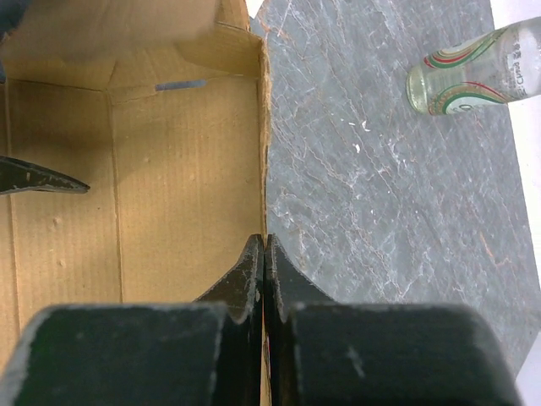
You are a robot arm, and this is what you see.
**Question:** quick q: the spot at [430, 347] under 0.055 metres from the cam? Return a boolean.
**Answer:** true

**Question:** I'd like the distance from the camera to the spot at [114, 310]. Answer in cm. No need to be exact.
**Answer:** roughly 3 centimetres

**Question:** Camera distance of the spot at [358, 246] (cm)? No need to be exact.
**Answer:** roughly 32 centimetres

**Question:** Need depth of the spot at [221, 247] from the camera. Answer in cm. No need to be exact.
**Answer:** roughly 19 centimetres

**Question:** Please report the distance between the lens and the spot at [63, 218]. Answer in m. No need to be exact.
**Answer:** roughly 0.17 metres

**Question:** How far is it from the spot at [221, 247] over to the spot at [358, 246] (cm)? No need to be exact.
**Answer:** roughly 17 centimetres

